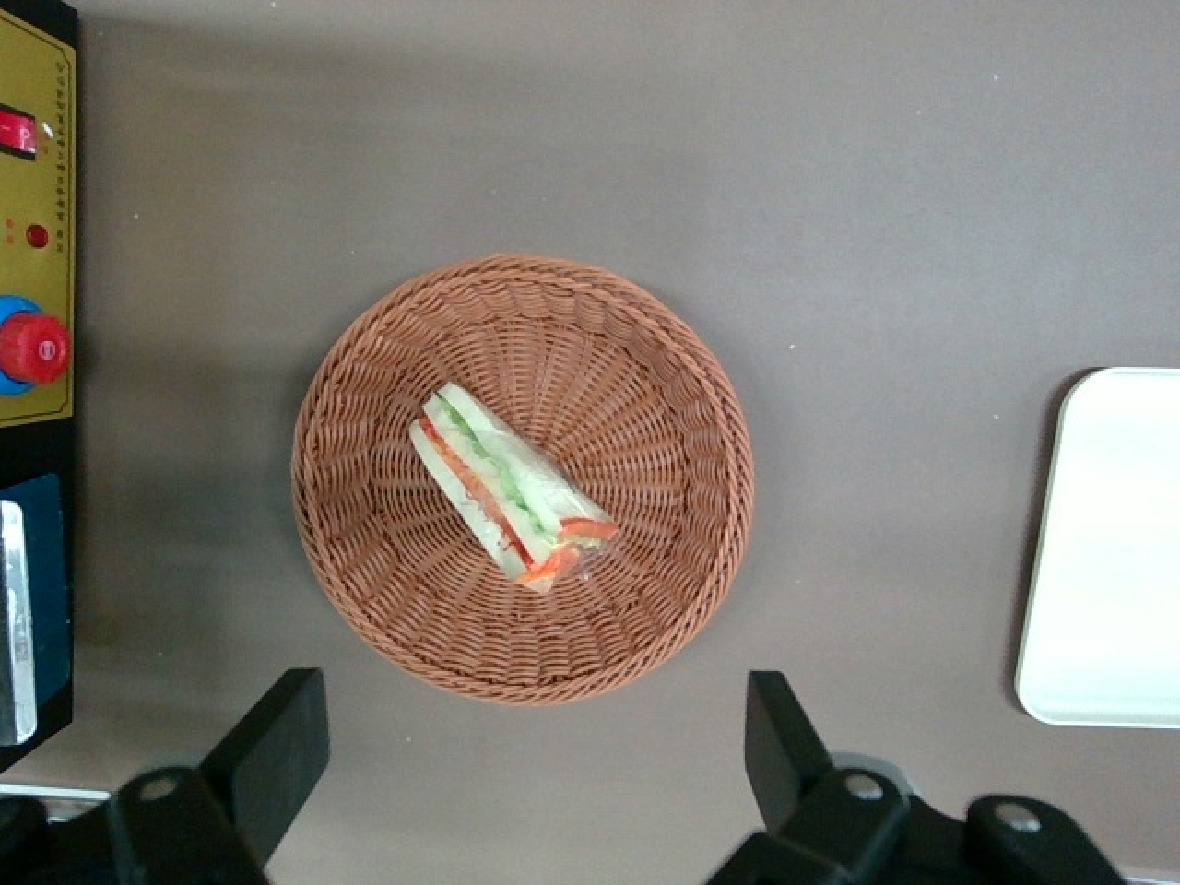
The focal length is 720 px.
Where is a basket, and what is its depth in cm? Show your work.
Position in the image: (369, 554)
Endpoints: (300, 536), (746, 425)
Apparent size = sqrt((746 - 300)**2 + (536 - 425)**2) = 460 px
Real size ~ 29.5 cm
Distance = focal length * real size / apparent size = 720 * 29.5 / 460 = 46.2 cm
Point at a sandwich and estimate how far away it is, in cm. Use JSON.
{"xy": [511, 487], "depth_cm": 42.5}
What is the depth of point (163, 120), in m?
0.465
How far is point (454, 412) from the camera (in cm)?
46.0
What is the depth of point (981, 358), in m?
0.486
